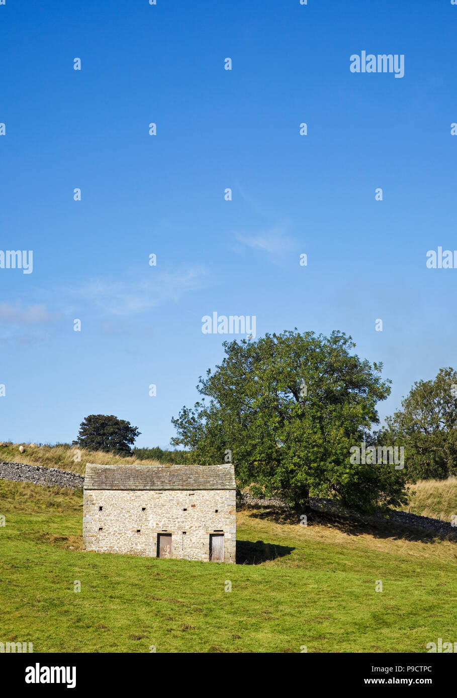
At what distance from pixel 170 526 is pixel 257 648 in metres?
13.7

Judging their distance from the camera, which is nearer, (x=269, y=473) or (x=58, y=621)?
(x=58, y=621)

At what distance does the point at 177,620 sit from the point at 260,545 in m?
15.7

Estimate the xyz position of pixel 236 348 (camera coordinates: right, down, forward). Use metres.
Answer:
(0.67, -0.02, 51.94)

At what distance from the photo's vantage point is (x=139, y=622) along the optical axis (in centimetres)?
1942

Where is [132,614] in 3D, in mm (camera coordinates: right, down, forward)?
(-3315, 9172, 20234)

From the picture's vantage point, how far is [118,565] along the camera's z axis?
27.6 meters

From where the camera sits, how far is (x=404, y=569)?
108 ft

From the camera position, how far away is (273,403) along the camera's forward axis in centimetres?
4209

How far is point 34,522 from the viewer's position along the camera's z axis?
120 feet

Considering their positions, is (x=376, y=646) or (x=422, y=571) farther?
(x=422, y=571)

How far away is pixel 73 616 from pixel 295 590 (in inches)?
383

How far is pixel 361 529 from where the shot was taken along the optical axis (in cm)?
4319

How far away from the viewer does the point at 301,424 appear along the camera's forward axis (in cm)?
4006

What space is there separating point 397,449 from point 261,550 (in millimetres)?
14470

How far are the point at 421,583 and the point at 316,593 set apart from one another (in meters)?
7.07

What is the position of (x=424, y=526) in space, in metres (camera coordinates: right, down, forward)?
(15.66, 14.19, 46.94)

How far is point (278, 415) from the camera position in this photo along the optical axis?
42.0 m

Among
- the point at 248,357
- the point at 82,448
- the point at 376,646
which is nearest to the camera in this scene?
the point at 376,646

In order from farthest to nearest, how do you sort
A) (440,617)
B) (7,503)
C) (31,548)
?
(7,503) → (31,548) → (440,617)

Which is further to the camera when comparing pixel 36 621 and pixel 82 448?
pixel 82 448

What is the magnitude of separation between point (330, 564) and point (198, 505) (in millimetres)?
8169

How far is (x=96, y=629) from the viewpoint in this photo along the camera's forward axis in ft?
60.4
